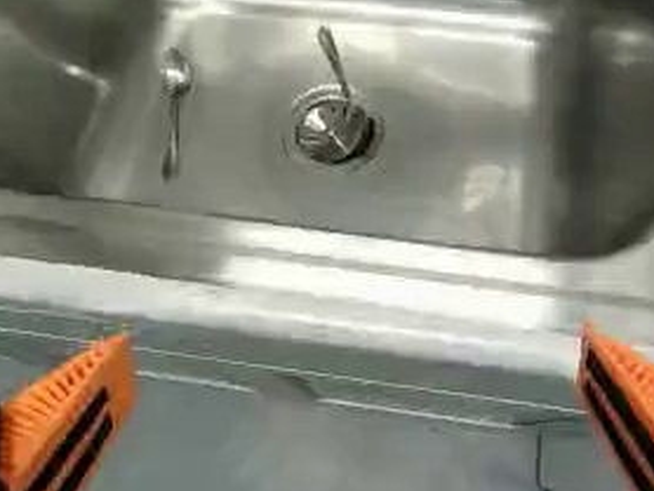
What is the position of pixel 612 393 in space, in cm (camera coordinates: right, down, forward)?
(7.9, 4.1, 15.4)

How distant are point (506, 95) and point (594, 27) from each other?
0.114 metres

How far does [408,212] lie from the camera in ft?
1.912

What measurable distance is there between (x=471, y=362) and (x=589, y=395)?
0.513 ft

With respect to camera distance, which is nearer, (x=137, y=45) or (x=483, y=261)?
(x=483, y=261)

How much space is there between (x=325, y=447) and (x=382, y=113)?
0.765m

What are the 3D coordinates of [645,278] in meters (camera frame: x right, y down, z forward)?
(0.187, 0.019, 0.324)

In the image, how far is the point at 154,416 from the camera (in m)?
1.195

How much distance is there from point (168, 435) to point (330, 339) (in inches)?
37.94

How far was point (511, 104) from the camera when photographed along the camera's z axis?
0.612 metres

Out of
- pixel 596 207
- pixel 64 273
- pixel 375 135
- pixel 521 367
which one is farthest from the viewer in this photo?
pixel 375 135

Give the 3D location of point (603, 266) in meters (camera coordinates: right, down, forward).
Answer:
(0.164, 0.013, 0.329)

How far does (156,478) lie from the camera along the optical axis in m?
1.155

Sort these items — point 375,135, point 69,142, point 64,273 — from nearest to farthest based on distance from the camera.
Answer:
point 64,273, point 69,142, point 375,135

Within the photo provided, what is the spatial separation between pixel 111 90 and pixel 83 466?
0.545 m

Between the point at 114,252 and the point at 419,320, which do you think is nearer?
the point at 419,320

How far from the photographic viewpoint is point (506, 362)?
12.70 inches

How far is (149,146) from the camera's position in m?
0.626

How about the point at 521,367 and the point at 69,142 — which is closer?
the point at 521,367

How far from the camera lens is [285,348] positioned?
0.354 meters

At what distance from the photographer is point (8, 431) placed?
0.134 meters

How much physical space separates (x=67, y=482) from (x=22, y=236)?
0.265 metres

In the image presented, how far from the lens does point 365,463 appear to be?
1135 millimetres
